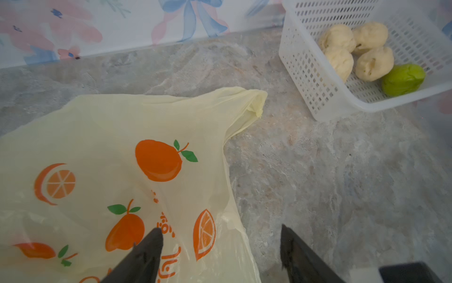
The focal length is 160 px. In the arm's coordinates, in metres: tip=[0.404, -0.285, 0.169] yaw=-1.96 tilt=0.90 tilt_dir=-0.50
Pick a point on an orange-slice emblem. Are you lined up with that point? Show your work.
Orange-slice emblem: pixel (204, 232)
Where the gripper would land, going straight down: (209, 226)
Offset right in the picture ≈ -0.006 m
Offset up in the picture ≈ -0.007 m
Picture right, in the arm's axes = (cos(yaw), sin(yaw)) = (cos(-1.96), sin(-1.96)) = (-0.379, -0.925)
Picture up, in the arm's axes = (-sin(yaw), cos(yaw)) = (0.925, -0.379)
Move = offset right × picture right + offset up × picture up = -0.006 × (-0.379, -0.925) + (-0.007) × (0.925, -0.379) = (-0.004, 0.008) m
Target = tip + move = (0.404, -0.285) + (-0.004, 0.008) = (0.400, -0.277) m
Distance to move = √((-0.004)² + 0.008²) = 0.009 m
Lined up (within 0.02 m)? 0.009 < 0.02, so yes
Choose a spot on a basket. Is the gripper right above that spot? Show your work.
Basket: pixel (300, 51)
Where the gripper would land, going straight down: (209, 226)
Offset right in the picture ≈ 0.163 m
Offset up in the picture ≈ 0.282 m
Picture right, in the arm's axes = (cos(yaw), sin(yaw)) = (cos(-1.96), sin(-1.96)) = (-0.379, -0.925)
Picture up, in the arm's axes = (-sin(yaw), cos(yaw)) = (0.925, -0.379)
Move = offset right × picture right + offset up × picture up = 0.163 × (-0.379, -0.925) + 0.282 × (0.925, -0.379) = (0.199, -0.258) m
Target = tip + move = (0.404, -0.285) + (0.199, -0.258) = (0.603, -0.543) m
Distance to move = √(0.199² + (-0.258)²) = 0.326 m
Lined up (within 0.02 m)? 0.326 ≥ 0.02, so no
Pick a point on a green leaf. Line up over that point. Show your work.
Green leaf: pixel (118, 209)
Where the gripper would land, going straight down: (209, 226)
Offset right in the picture ≈ -0.121 m
Offset up in the picture ≈ 0.020 m
Picture right, in the arm's axes = (cos(yaw), sin(yaw)) = (cos(-1.96), sin(-1.96)) = (-0.379, -0.925)
Picture up, in the arm's axes = (-sin(yaw), cos(yaw)) = (0.925, -0.379)
Move = offset right × picture right + offset up × picture up = -0.121 × (-0.379, -0.925) + 0.020 × (0.925, -0.379) = (0.064, 0.104) m
Target = tip + move = (0.404, -0.285) + (0.064, 0.104) = (0.468, -0.181) m
Distance to move = √(0.064² + 0.104²) = 0.122 m
Lined up already (within 0.02 m)? 0.122 ≥ 0.02, so no
